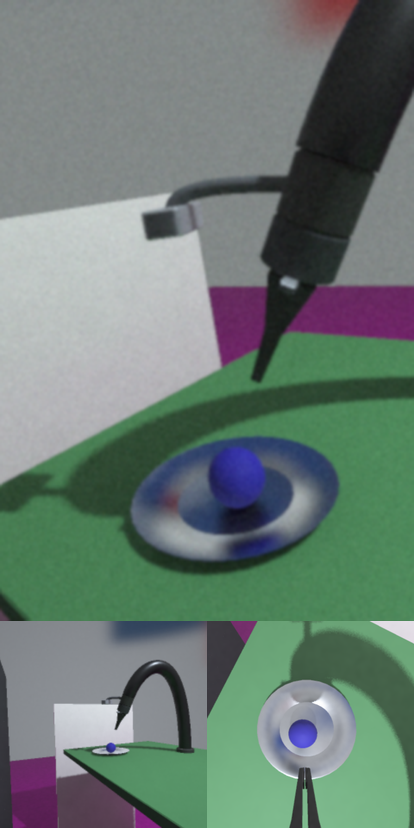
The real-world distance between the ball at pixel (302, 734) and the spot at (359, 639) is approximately 25.1cm.
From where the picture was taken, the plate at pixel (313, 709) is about 26.4cm away.
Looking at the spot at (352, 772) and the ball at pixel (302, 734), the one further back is the spot at (352, 772).
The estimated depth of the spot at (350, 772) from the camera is 27.2cm.
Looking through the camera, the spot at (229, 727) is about 25.0cm away.
